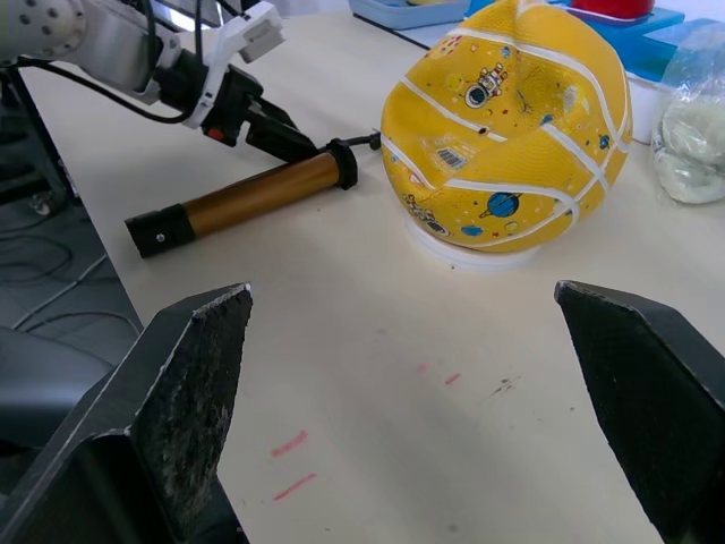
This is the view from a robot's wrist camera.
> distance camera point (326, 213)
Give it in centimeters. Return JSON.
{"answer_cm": 38.0}
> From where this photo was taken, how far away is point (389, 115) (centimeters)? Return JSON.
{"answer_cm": 33.6}
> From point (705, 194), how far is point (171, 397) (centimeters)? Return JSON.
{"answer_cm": 49.3}
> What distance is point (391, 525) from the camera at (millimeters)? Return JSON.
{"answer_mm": 206}
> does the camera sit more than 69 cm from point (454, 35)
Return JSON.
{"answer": false}
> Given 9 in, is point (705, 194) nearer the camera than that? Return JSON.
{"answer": false}
